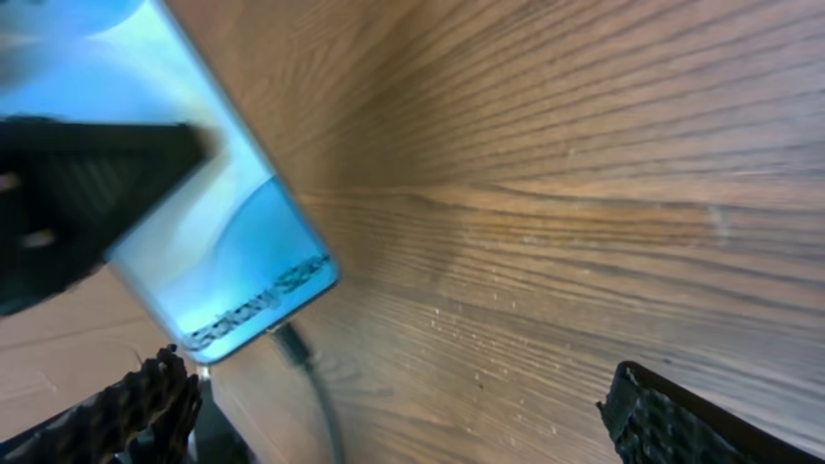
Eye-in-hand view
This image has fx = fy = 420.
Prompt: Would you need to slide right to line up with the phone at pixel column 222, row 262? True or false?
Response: False

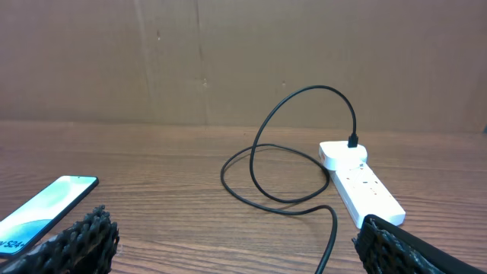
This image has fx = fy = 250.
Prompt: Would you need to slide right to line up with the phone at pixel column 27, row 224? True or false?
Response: False

